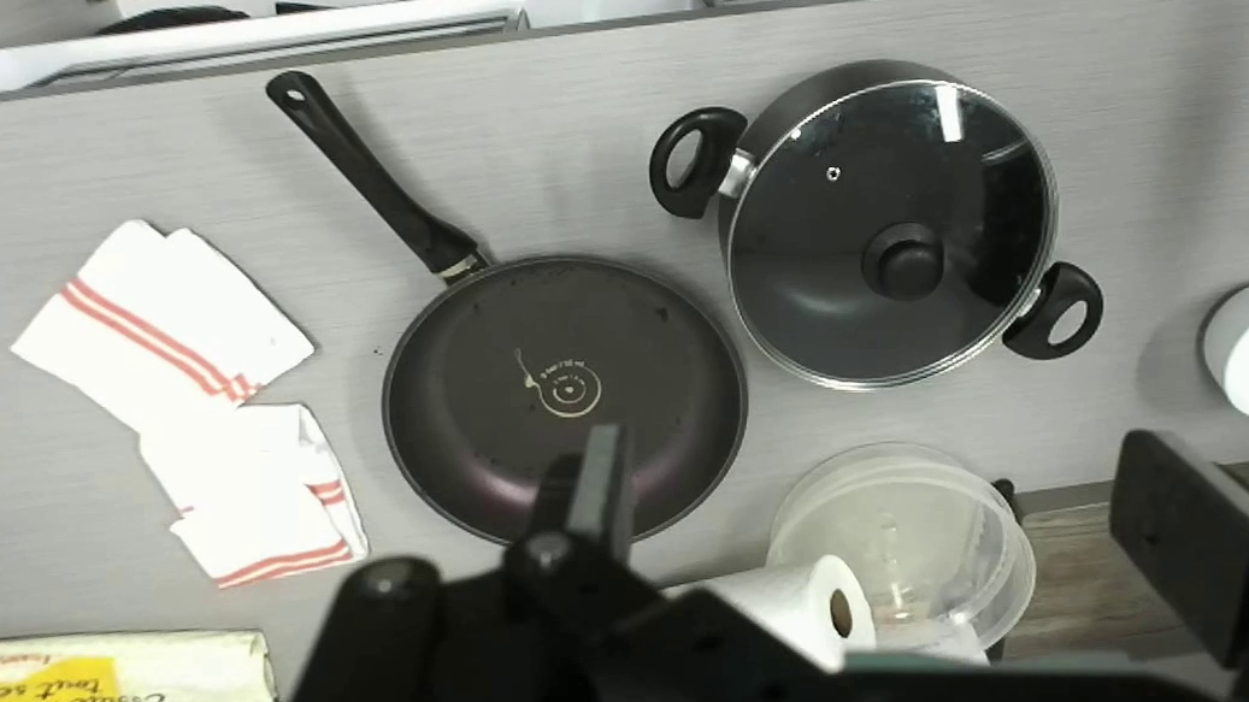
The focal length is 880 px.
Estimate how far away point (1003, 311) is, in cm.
69.1
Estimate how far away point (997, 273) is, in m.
0.68
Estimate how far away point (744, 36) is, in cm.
66.0
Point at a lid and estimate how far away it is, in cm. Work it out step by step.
Location: (893, 228)
Edge pixels: (742, 316), (1042, 154)
Size in the image = sqrt((1042 - 742)**2 + (316 - 154)**2) = 341 px
Real size ~ 24.3 cm
Depth = focal length * real size / size in the image = 880 * 24.3 / 341 = 62.7 cm
